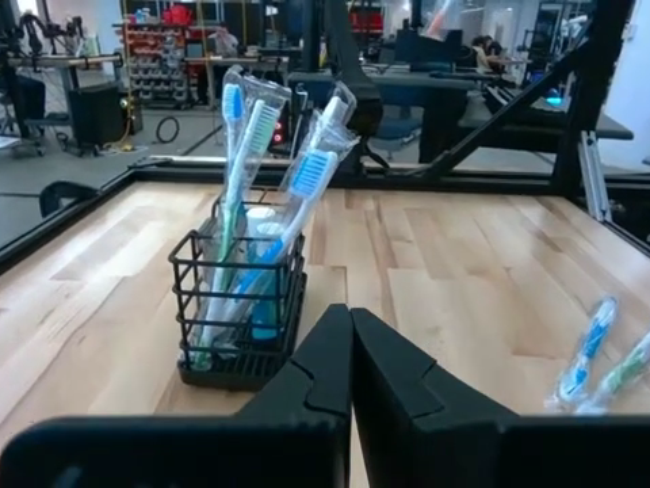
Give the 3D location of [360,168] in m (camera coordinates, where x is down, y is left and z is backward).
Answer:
(-0.130, -0.061, -0.767)

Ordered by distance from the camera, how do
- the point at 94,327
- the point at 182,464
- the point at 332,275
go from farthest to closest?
the point at 332,275 > the point at 94,327 > the point at 182,464

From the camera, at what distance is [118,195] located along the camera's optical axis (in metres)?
0.697

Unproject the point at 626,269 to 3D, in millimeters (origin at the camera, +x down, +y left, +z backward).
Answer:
(30, -359, -532)

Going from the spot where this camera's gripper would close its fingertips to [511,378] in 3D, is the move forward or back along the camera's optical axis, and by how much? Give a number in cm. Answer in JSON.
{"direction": "forward", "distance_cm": 25.3}

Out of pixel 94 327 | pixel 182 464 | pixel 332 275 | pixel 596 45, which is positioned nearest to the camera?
pixel 182 464

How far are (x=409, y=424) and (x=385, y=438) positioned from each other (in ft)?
0.048

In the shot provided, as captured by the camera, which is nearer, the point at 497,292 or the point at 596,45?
the point at 497,292

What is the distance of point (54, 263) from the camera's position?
1.614ft

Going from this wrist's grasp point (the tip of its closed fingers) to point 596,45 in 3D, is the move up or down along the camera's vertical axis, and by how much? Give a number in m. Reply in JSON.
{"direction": "up", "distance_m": 0.313}

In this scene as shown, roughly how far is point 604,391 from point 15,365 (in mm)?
479

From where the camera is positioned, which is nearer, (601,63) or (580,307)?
(580,307)

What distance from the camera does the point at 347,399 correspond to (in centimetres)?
6.4

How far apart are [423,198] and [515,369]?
0.401m

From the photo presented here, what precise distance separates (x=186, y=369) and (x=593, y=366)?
0.340 metres

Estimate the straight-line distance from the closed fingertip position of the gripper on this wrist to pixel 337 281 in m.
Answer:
0.378

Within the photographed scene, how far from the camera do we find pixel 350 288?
474 mm

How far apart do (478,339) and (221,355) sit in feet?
0.763

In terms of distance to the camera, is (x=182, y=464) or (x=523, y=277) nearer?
(x=182, y=464)

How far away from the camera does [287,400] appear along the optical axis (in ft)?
0.202

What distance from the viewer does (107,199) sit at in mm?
673

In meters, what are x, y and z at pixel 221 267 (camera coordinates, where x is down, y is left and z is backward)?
(0.017, 0.072, -0.302)

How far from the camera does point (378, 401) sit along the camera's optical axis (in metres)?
0.076

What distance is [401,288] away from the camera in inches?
18.79

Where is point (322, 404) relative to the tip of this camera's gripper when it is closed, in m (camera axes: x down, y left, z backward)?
(0.002, 0.006, 0.049)

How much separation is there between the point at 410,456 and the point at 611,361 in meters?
0.409

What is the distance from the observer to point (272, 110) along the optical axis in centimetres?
28.6
